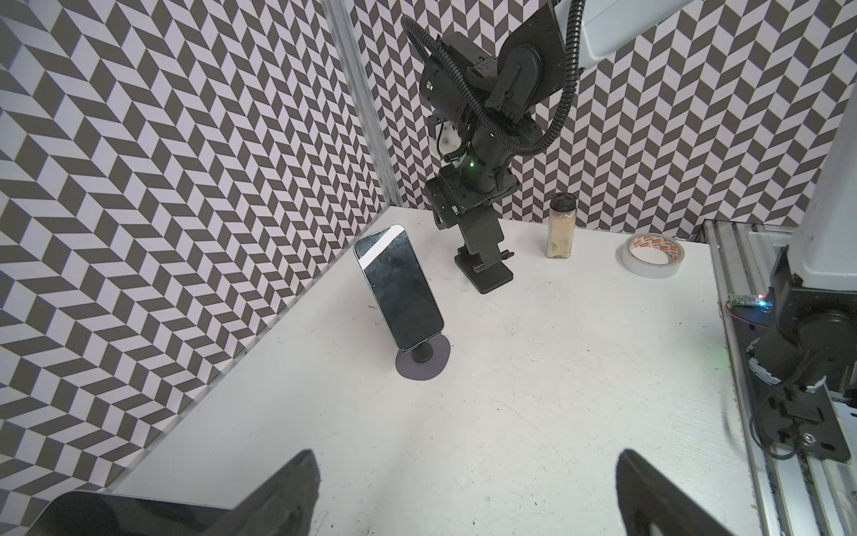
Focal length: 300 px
How far does the hand need to go straight ahead to be even with the phone seen at (385, 253) in inches? No need to be exact. Leave out the unit.
Answer: 12
How far do the fingertips need to slide left or right to match up with the round-footed stand seen at (421, 363) in inches? No need to be exact.
Answer: 2 left
Suppose you drive the end effector forward by 5.1 inches. Would you still come up short of the round-footed stand seen at (421, 363)?
Answer: yes
How far do the fingertips need to slide left or right to match up with the phone seen at (385, 253) in inches? No need to be exact.
Answer: 4 left
